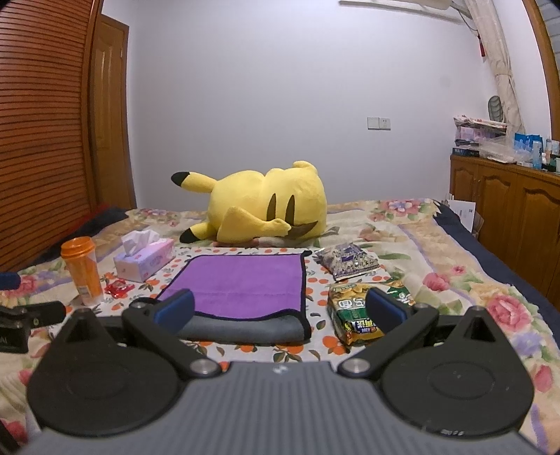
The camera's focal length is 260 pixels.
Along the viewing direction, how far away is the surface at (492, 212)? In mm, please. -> 1160 millimetres, roughly.
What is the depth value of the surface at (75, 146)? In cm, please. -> 80.9 centimetres.
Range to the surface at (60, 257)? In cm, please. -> About 61.3 centimetres.
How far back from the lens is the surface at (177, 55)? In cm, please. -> The camera is 162.1 centimetres from the surface at (177, 55).
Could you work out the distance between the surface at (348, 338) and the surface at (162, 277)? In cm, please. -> 45.0 centimetres
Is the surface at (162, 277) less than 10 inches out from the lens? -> No
